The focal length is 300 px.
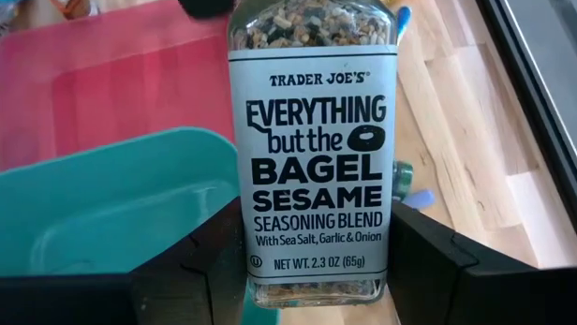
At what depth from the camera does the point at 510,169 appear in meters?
0.351

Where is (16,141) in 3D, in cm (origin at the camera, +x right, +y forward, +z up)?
(-32.7, 36.2, 2.5)

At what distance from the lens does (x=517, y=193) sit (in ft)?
1.128

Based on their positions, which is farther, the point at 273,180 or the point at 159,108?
the point at 159,108

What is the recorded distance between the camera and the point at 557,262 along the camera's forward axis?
1.067 ft

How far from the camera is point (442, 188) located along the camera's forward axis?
0.346 metres

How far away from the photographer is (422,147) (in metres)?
0.358

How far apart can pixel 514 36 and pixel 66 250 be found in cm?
58.6

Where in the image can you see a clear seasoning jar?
[313,154]

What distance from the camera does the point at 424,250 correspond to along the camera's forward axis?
0.230 feet

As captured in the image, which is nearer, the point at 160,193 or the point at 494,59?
the point at 160,193

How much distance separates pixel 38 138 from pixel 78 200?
4.88 inches

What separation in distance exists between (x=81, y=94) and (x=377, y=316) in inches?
17.03

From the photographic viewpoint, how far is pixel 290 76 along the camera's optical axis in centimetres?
7.4

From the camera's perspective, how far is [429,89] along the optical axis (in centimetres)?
37.6

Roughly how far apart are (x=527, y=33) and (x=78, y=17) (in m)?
0.574

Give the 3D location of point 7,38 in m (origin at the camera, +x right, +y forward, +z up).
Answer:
(-0.357, 0.384, 0.157)

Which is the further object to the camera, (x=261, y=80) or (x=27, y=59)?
(x=27, y=59)
